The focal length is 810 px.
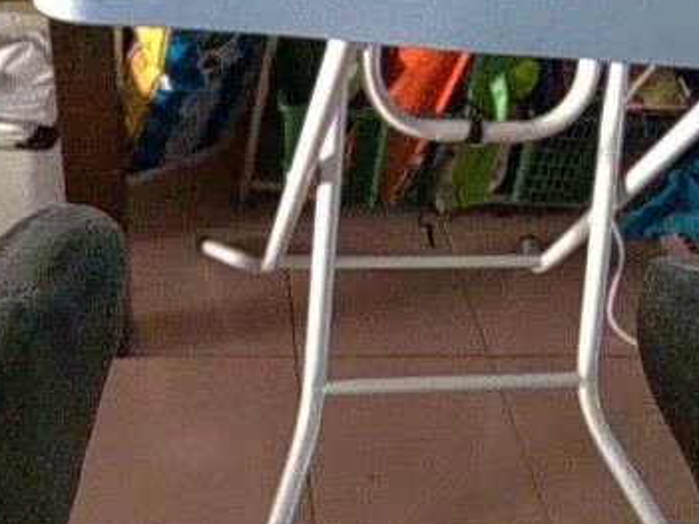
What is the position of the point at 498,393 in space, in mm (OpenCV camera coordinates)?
(203, 179, 1117)

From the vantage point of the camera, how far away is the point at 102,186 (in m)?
0.90

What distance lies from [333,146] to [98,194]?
0.927 ft

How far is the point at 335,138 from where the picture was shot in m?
0.81

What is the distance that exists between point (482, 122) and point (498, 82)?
32.3cm

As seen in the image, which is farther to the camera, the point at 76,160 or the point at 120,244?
the point at 76,160

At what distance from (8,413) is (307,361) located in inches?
32.66

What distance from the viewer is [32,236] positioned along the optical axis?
87 mm

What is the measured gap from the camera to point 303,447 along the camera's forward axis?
0.87 meters

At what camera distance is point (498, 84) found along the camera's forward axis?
1165 millimetres

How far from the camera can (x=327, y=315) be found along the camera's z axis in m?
0.88

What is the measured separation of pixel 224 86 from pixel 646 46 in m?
0.92

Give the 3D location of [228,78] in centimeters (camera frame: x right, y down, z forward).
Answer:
(-18.1, -27.3, 118.2)

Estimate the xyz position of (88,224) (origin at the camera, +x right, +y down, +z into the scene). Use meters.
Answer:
(-0.030, -0.004, 0.092)

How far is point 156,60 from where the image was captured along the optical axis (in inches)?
43.86

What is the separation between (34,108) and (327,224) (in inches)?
18.36

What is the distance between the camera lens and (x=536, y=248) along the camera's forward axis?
1.37m

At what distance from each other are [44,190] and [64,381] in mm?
1124

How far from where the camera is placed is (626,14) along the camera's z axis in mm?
338
